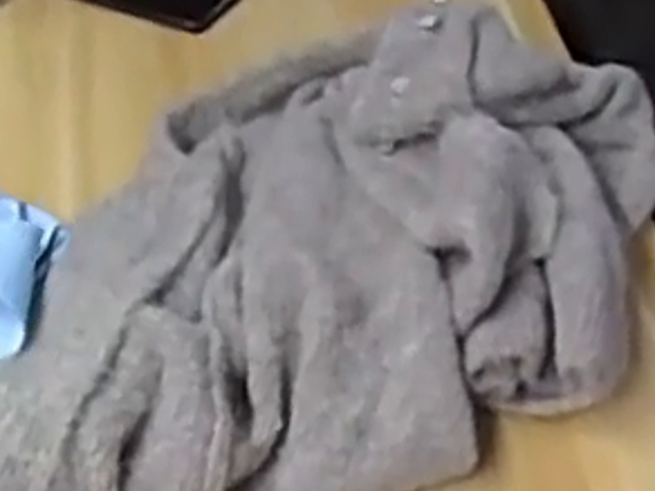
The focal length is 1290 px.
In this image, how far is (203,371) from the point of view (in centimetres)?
70.2

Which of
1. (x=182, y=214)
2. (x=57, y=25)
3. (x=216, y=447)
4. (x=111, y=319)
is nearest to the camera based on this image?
(x=216, y=447)

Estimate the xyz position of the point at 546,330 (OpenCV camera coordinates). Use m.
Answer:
(0.132, 0.051, 0.779)

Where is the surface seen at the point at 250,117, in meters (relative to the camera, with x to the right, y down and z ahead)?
(-0.059, -0.098, 0.987)

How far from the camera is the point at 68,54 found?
42.21 inches

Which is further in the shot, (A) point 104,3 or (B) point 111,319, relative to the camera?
(A) point 104,3

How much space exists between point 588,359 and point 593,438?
5.3 centimetres

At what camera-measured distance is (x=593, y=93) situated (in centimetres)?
91.8

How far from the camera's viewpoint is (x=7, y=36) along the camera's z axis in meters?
1.07

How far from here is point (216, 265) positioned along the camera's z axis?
2.579 ft

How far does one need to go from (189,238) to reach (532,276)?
217mm

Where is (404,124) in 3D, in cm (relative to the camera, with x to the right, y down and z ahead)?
(5.3, -8.2, 88.1)

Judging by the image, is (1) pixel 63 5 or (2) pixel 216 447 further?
(1) pixel 63 5

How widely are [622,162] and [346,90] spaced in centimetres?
20.0

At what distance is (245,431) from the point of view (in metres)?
0.72

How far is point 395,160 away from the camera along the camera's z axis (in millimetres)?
879

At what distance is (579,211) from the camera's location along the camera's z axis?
2.724 feet

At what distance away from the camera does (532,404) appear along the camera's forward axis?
2.525ft

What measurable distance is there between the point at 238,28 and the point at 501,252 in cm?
42.3

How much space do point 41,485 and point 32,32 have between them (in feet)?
1.75

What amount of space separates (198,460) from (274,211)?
213 mm

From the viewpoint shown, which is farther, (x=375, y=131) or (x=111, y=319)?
(x=375, y=131)

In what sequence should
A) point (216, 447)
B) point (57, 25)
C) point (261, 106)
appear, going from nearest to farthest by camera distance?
1. point (216, 447)
2. point (261, 106)
3. point (57, 25)
